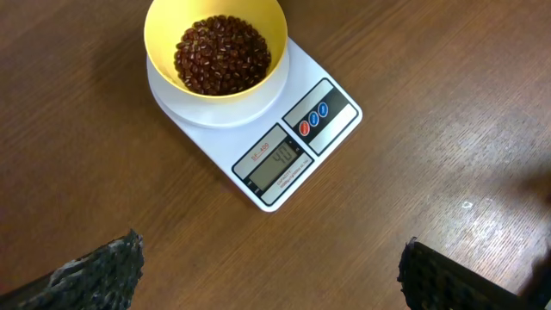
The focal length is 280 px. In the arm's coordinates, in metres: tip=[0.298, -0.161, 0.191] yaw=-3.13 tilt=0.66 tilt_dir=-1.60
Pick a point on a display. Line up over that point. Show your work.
Display: at (281, 158)
Where the gripper would land: (267, 226)
Offset right in the image: about 0.014 m
Offset up in the image: about 0.069 m
Image right, in the arm's axes = (cos(yaw), sin(yaw)) = (cos(-3.13), sin(-3.13)) = (-1.000, -0.012)
Image up, in the arm's axes = (-sin(yaw), cos(yaw)) = (0.012, -1.000)
Move = offset right * image right + offset up * image up = 0.014 * (-1.000, -0.012) + 0.069 * (0.012, -1.000) = (-0.013, -0.069) m
Target = tip + move = (0.298, -0.161) + (-0.013, -0.069) = (0.285, -0.230) m
Length of the move = sqrt((-0.013)^2 + (-0.069)^2) = 0.070 m
Lined up before moving (within 0.02 m)? 0.070 >= 0.02, so no
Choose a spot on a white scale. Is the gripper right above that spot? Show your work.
White scale: at (269, 136)
Where the gripper would land: (267, 226)
Offset right in the image: about 0.000 m
Offset up in the image: about 0.090 m
Image right, in the arm's axes = (cos(yaw), sin(yaw)) = (cos(-3.13), sin(-3.13)) = (-1.000, -0.012)
Image up, in the arm's axes = (-sin(yaw), cos(yaw)) = (0.012, -1.000)
Move = offset right * image right + offset up * image up = 0.000 * (-1.000, -0.012) + 0.090 * (0.012, -1.000) = (0.001, -0.090) m
Target = tip + move = (0.298, -0.161) + (0.001, -0.090) = (0.299, -0.251) m
Length of the move = sqrt(0.001^2 + (-0.090)^2) = 0.090 m
Lined up (within 0.02 m)? 0.090 >= 0.02, so no
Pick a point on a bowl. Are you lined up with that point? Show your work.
Bowl: at (173, 14)
Where the gripper would land: (267, 226)
Offset right in the image: about -0.090 m
Offset up in the image: about 0.190 m
Image right, in the arm's axes = (cos(yaw), sin(yaw)) = (cos(-3.13), sin(-3.13)) = (-1.000, -0.012)
Image up, in the arm's axes = (-sin(yaw), cos(yaw)) = (0.012, -1.000)
Move = offset right * image right + offset up * image up = -0.090 * (-1.000, -0.012) + 0.190 * (0.012, -1.000) = (0.092, -0.189) m
Target = tip + move = (0.298, -0.161) + (0.092, -0.189) = (0.390, -0.350) m
Length of the move = sqrt(0.092^2 + (-0.189)^2) = 0.210 m
Lined up (within 0.02 m)? 0.210 >= 0.02, so no
